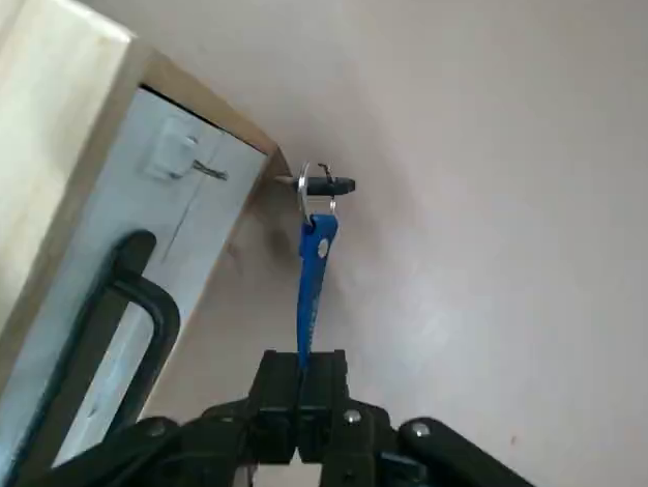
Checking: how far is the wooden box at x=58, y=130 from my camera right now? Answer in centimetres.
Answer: 11.8
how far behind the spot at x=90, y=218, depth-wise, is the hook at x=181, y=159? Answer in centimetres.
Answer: 2.7
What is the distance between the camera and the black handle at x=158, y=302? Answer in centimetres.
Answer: 16.7
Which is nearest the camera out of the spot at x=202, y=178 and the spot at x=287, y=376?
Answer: spot at x=287, y=376
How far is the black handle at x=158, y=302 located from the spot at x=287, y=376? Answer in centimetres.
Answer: 7.3
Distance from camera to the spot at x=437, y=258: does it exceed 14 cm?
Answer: yes
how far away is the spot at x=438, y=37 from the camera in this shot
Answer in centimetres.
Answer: 30.0
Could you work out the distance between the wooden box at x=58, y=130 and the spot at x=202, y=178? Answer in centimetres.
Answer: 8.6
